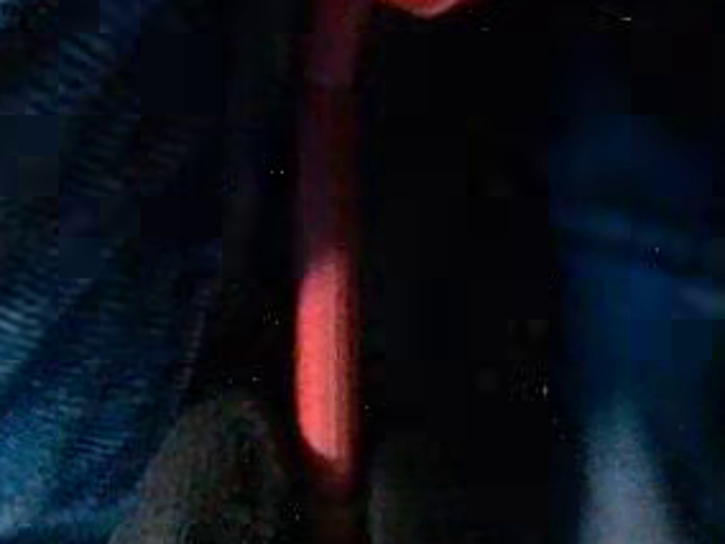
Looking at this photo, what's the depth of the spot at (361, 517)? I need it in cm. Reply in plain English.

The distance between the lens and the spot at (361, 517) is 7.2 cm.

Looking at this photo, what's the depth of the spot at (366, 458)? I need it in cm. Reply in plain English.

The distance between the lens and the spot at (366, 458) is 7.5 cm.

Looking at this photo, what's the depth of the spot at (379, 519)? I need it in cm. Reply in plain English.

The distance between the lens and the spot at (379, 519) is 7.1 cm.

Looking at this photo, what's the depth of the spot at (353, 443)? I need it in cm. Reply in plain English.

The distance between the lens and the spot at (353, 443) is 7.5 cm.

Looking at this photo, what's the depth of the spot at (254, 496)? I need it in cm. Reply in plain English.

The distance between the lens and the spot at (254, 496) is 6.8 cm.

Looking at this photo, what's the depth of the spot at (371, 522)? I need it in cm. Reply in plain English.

The distance between the lens and the spot at (371, 522) is 7.1 cm.

